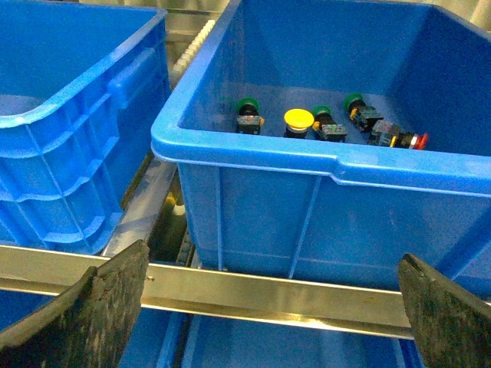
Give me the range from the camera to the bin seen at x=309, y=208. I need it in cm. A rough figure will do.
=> 21 cm from the camera.
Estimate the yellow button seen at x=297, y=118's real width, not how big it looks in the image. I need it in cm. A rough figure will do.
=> 4 cm or so.
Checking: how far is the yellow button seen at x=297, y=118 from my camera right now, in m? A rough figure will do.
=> Depth: 0.42 m.
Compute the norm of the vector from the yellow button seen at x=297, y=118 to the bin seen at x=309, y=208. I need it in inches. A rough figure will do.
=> ~9 in
